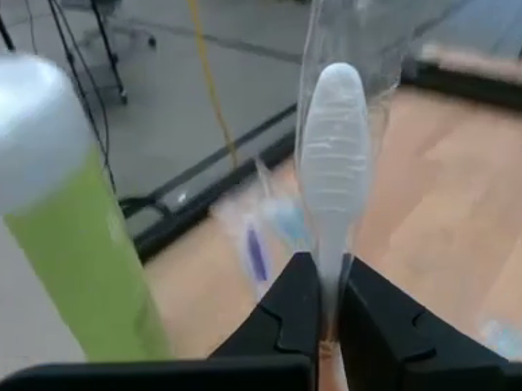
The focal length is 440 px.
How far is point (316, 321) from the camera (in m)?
0.07
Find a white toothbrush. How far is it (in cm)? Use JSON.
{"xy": [334, 168], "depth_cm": 9.7}
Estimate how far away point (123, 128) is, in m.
2.50
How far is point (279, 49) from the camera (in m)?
3.34
